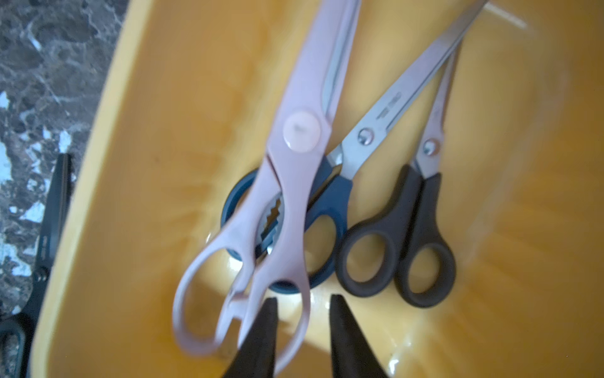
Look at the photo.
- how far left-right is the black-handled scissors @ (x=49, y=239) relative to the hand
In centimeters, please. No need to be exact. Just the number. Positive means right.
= -17
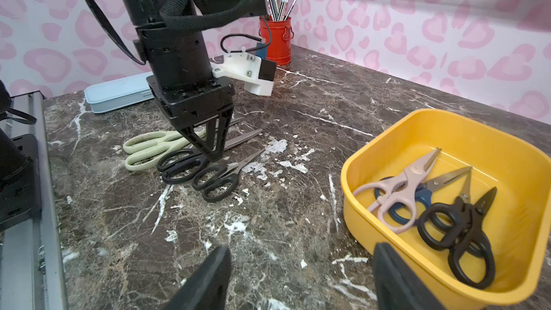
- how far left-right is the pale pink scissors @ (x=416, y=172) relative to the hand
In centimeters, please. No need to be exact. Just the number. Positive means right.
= +16
